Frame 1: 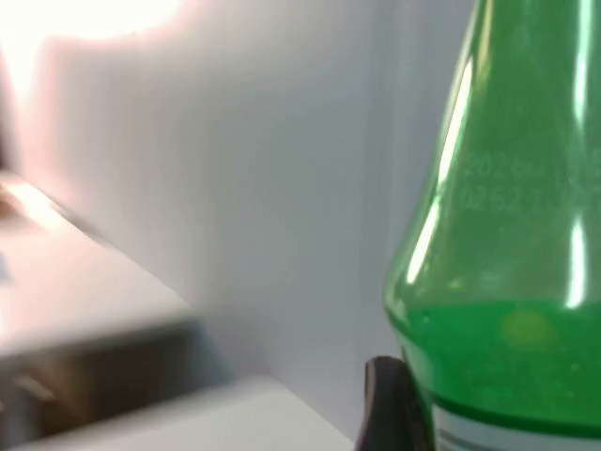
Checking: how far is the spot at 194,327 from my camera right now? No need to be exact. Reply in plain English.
I'd estimate 1.3 meters.
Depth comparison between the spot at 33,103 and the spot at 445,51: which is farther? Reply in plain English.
It's the spot at 33,103.
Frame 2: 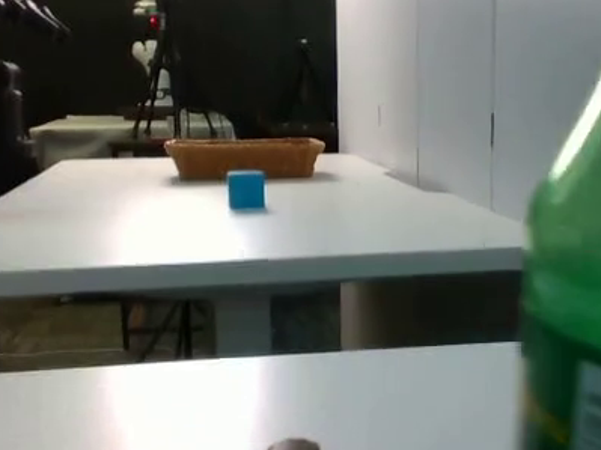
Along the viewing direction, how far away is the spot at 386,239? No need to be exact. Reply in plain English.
Its depth is about 1.0 meters.
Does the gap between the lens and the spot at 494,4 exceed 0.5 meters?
yes
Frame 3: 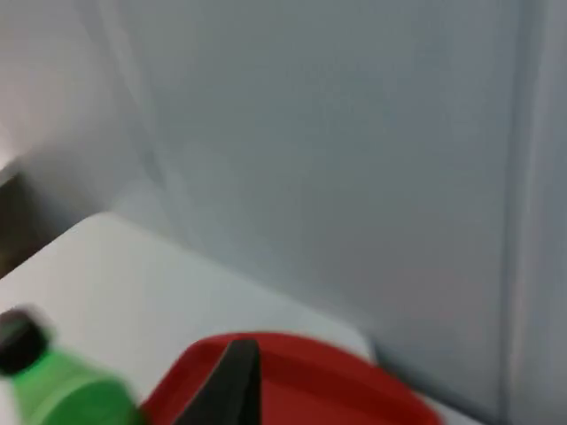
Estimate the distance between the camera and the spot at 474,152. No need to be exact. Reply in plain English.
The spot at 474,152 sits about 0.3 meters away.
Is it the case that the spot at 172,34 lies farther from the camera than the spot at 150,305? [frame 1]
no
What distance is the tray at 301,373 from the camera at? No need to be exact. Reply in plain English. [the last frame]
It's about 0.5 meters away.
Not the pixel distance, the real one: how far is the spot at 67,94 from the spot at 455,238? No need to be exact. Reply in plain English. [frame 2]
It comes to 3.5 meters.
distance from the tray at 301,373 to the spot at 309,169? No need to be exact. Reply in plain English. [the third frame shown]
About 0.2 meters.
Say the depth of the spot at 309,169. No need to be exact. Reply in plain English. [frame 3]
It's about 0.4 meters away.
